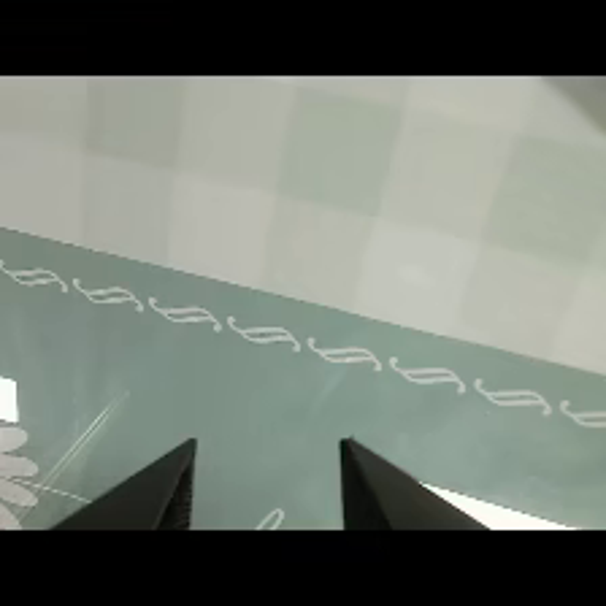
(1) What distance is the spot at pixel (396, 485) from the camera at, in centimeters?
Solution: 15.6
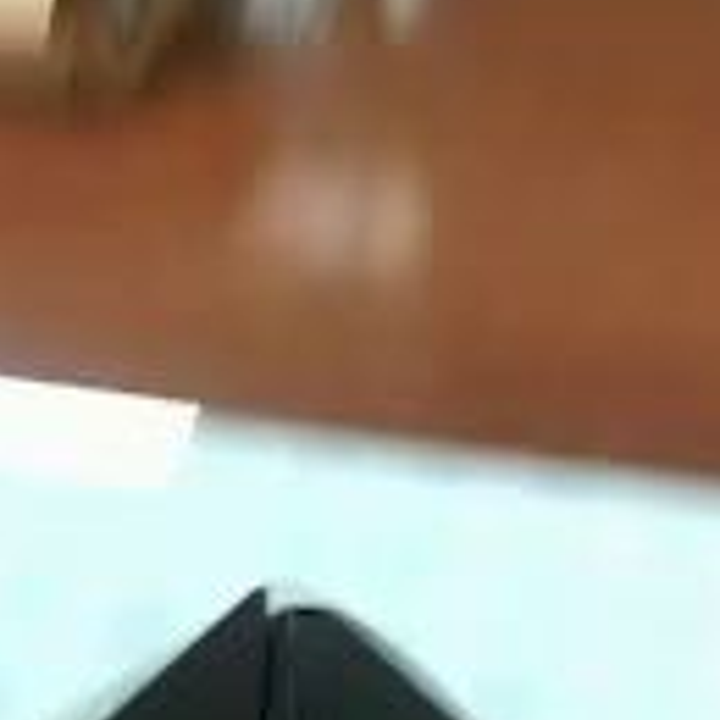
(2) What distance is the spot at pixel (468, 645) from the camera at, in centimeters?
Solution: 74.5
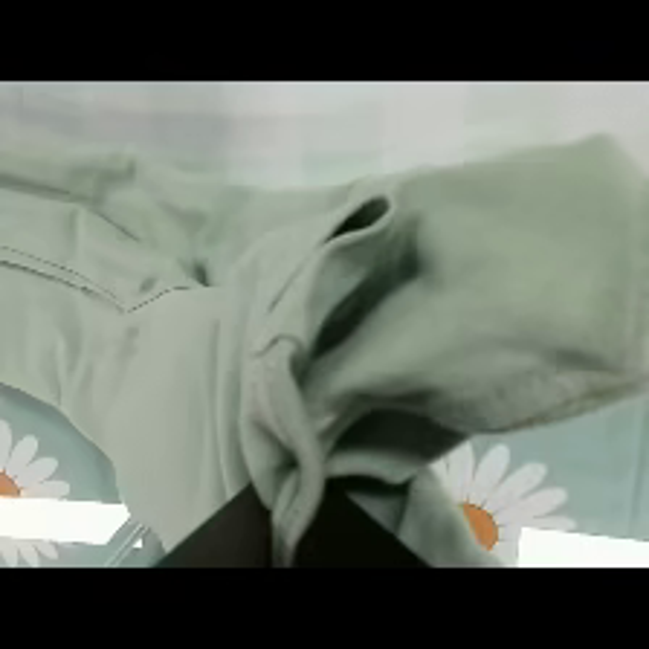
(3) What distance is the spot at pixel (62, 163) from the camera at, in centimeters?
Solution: 37.1
